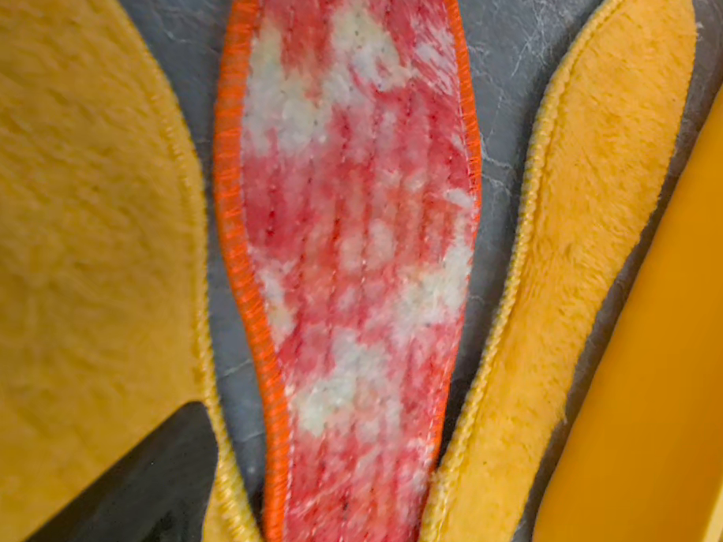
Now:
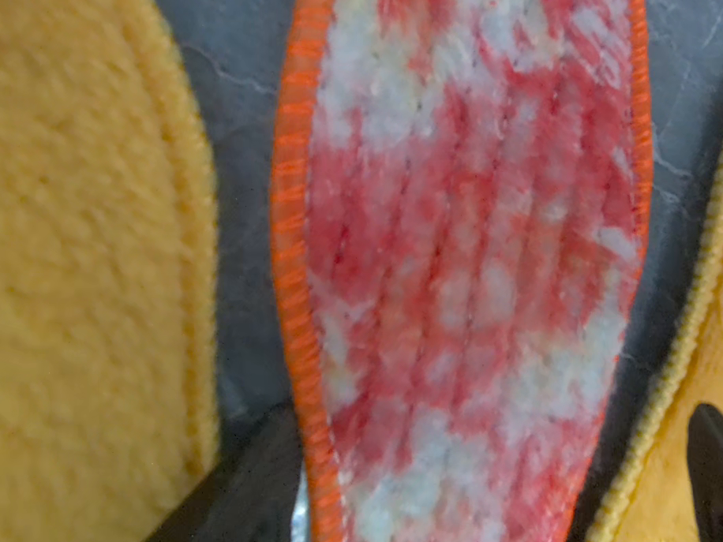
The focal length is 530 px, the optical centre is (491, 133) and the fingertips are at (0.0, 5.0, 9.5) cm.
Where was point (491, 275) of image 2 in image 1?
[376, 231]
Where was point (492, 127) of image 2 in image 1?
[367, 130]
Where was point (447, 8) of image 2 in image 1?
[329, 54]
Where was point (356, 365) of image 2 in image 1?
[290, 304]
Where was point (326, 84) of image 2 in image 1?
[249, 115]
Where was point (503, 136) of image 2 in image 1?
[375, 135]
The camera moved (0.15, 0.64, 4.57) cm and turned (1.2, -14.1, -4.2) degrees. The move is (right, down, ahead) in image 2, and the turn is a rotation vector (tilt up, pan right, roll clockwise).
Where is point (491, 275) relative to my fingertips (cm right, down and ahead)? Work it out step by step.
In image 1: (376, 231)
Lens distortion: small, but non-square pixels can throw off triangulation
Estimated depth ≈ 9.6 cm
Right of the camera ≈ 0.0 cm
Down from the camera ≈ 2.4 cm
From the fingertips = (right, down, depth) - fingertips = (0.0, 2.4, 9.6) - (0.0, 5.0, 9.5) = (0.0, -2.6, 0.1) cm
Is that point where the fingertips would close? no
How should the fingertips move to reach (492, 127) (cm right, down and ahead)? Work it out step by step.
In image 1: (367, 130)
Lens distortion: small, but non-square pixels can throw off triangulation
Estimated depth ≈ 9.3 cm
Right of the camera = (x - centre x) * depth / focal length = (492 - 491) * 9.3 / 530 = 0.0 cm
Down from the camera = (y - centre y) * depth / focal length = (127 - 133) * 9.3 / 530 = -0.1 cm
From the fingertips = (right, down, depth) - fingertips = (0.0, -0.1, 9.3) - (0.0, 5.0, 9.5) = (0.0, -5.1, -0.2) cm
Is that point where the fingertips would close? no
